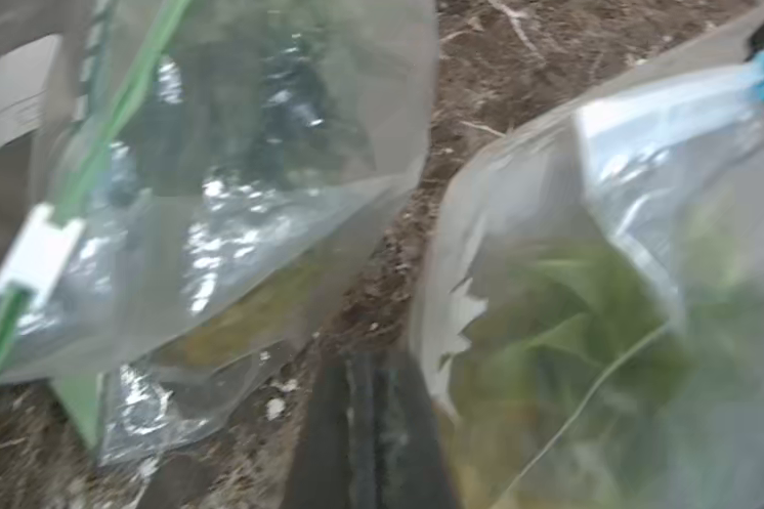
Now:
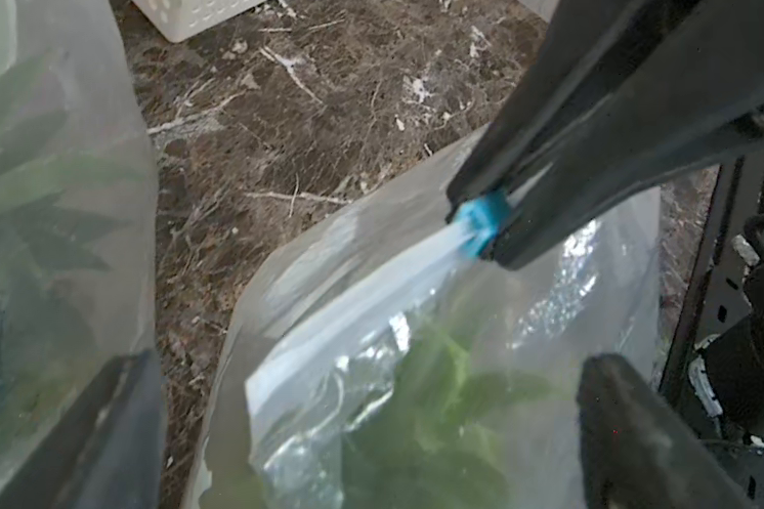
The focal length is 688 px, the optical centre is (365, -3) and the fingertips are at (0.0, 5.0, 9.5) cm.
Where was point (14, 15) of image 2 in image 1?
out of view
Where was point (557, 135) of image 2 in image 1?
out of view
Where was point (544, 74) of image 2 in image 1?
out of view
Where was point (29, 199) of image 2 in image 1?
[349, 16]
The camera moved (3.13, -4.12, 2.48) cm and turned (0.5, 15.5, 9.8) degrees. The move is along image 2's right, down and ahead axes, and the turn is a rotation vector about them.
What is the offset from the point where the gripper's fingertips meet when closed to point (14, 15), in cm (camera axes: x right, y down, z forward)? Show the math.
Match in image 1: out of view, so can't triangulate
Depth by eye ≈ 20.4 cm
Right of the camera = (x − centre x) × depth / focal length = (14 − 365) × 20.4 / 688 = -10.4 cm
Down from the camera = (y − centre y) × depth / focal length = (15 − (-3)) × 20.4 / 688 = 0.5 cm
Offset = (right, down, depth) − fingertips = (-10.4, 0.5, 20.4) − (0.0, 5.0, 9.5) = (-10.4, -4.5, 10.9) cm
Would closing now pinch that exact spot? no
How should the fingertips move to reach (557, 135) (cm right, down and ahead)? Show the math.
Match in image 1: out of view, so can't triangulate
Depth by eye ≈ 15.0 cm
Right of the camera ≈ 4.2 cm
Down from the camera ≈ 2.8 cm
Offset = (right, down, depth) − fingertips = (4.2, 2.8, 15.0) − (0.0, 5.0, 9.5) = (4.2, -2.2, 5.5) cm
Would closing now pinch that exact spot? no
